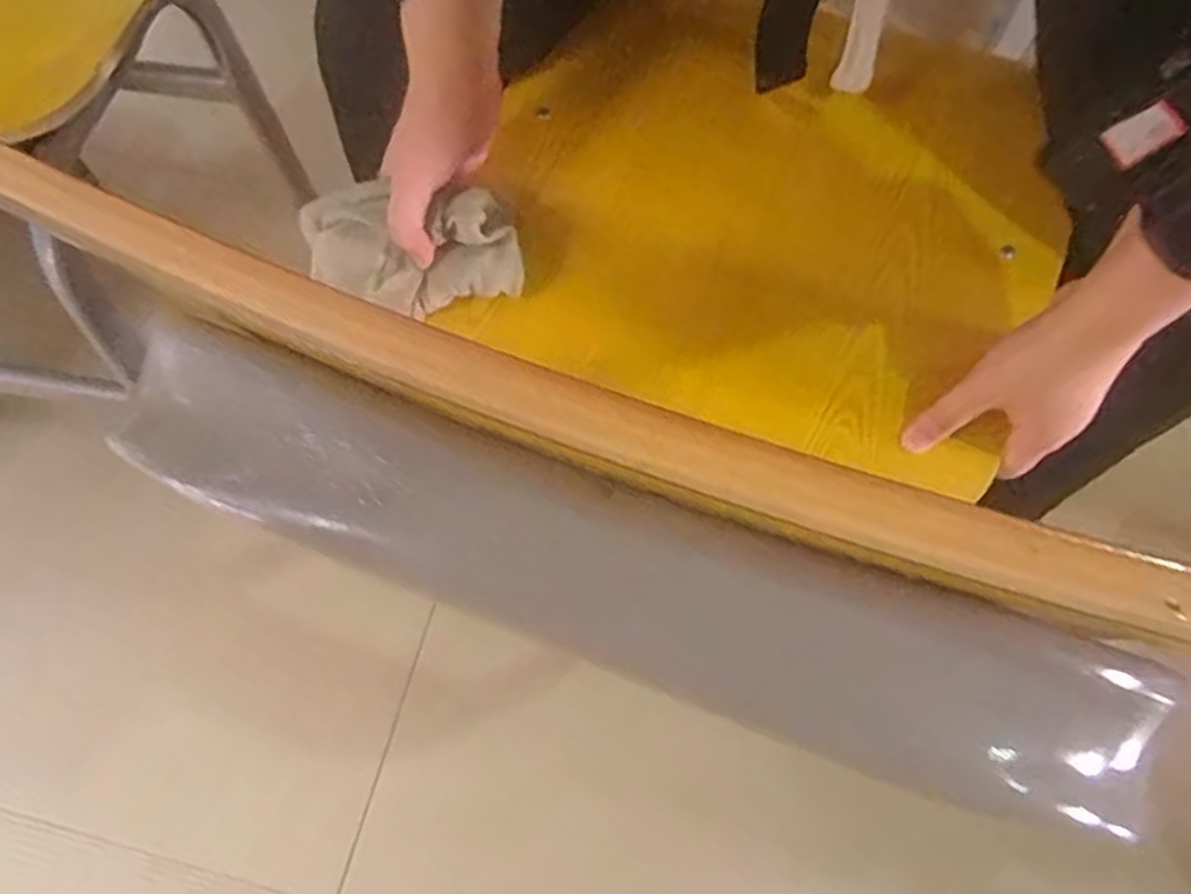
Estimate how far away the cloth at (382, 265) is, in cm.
49.9
